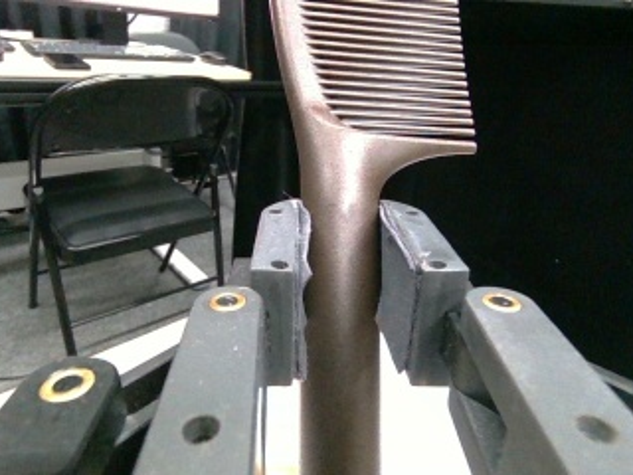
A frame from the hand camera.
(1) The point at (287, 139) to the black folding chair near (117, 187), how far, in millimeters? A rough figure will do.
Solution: 485
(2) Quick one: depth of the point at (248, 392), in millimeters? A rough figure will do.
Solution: 55
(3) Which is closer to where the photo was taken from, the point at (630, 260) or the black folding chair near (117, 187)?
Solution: point at (630, 260)
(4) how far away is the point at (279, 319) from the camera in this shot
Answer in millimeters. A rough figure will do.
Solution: 82
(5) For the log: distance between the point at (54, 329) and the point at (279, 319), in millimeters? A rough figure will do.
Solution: 1400
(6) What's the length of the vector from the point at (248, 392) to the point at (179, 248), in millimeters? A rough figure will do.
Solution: 1726
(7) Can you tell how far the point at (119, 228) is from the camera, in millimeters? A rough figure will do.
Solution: 973
